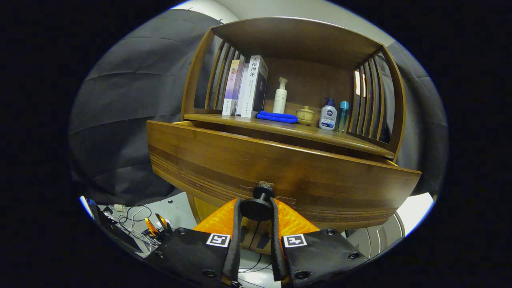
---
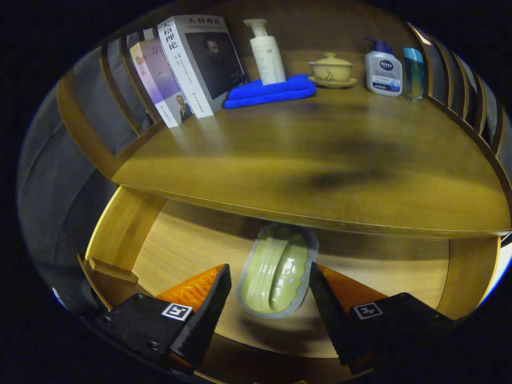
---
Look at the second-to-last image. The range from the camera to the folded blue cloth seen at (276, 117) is 0.408 m.
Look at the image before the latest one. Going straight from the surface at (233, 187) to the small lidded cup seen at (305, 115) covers 0.396 m.
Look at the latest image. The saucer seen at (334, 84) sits 0.207 m from the camera.
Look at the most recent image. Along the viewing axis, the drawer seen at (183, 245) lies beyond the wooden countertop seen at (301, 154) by 0.099 m.
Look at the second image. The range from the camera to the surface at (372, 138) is 0.121 m.
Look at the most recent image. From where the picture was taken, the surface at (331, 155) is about 0.118 m away.
